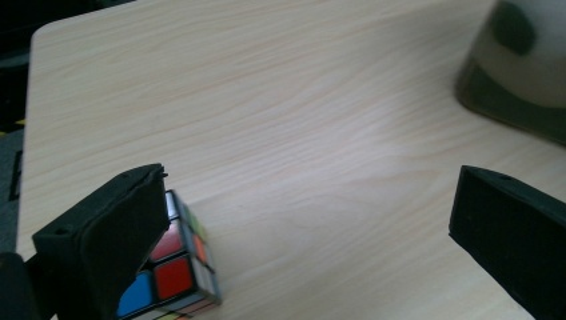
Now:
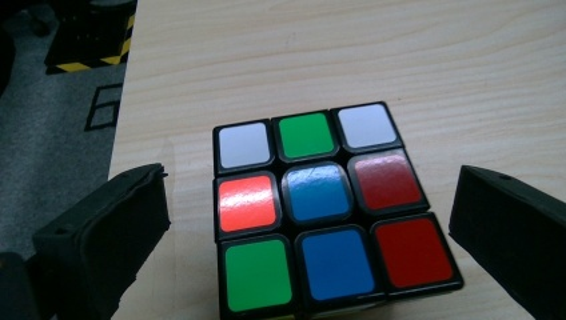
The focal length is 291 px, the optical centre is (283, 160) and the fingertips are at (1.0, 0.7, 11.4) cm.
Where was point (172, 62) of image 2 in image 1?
[64, 155]
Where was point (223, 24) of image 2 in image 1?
[103, 116]
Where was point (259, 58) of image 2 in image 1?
[132, 142]
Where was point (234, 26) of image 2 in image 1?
[111, 116]
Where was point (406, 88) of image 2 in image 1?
[237, 148]
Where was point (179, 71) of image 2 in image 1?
[70, 163]
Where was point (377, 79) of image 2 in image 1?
[217, 145]
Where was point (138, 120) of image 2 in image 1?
[36, 213]
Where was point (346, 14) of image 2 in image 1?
[197, 93]
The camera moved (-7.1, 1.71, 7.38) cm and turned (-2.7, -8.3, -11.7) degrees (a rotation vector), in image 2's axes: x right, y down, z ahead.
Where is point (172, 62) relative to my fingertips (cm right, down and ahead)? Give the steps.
In image 1: (64, 155)
Lens distortion: small
With the camera's turn undone = (64, 155) rotated by (2.7, 8.3, 11.7) degrees = (129, 106)
Shift in y = 106 - 62 = 44 px
Pixels from centre = 106 - 160 = -54 px
Depth = (focal length · move down - pixels from centre · move ahead) / shift = (291 · 1.71 - (-54) · 7.38) / 44 = (497.61 - (-398.52)) / 44 = 896.13 / 44 = 20.4 cm
Right of the camera = (x - centre x) · depth / focal length = (172 - 283) · 20.4 / 291 = -7.8 cm
Down from the camera = (y - centre y) · depth / focal length = (62 - 160) · 20.4 / 291 = -6.9 cm
Offset = (right, down, depth) - fingertips = (-7.8, -6.9, 20.4) - (1.0, 0.7, 11.4) = (-8.8, -7.6, 9.0) cm
Would the fingertips close on that exact spot? no
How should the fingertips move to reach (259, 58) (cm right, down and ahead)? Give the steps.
In image 1: (132, 142)
Lens distortion: small
With the camera's turn undone = (132, 142) rotated by (2.7, 8.3, 11.7) degrees = (189, 105)
Shift in x = 189 - 259 = -70 px
Pixels from centre = 189 - 283 = -94 px
Depth = (focal length · move right - pixels from centre · move ahead) / shift = (291 · (-7.1) - (-94) · 7.38) / (-70) = (-2066.1 - (-693.72)) / (-70) = -1372.38 / (-70) = 19.6 cm
Right of the camera = (x - centre x) · depth / focal length = (259 - 283) · 19.6 / 291 = -1.6 cm
Down from the camera = (y - centre y) · depth / focal length = (58 - 160) · 19.6 / 291 = -6.9 cm
Offset = (right, down, depth) - fingertips = (-1.6, -6.9, 19.6) - (1.0, 0.7, 11.4) = (-2.6, -7.6, 8.2) cm
Would the fingertips close on that exact spot? no
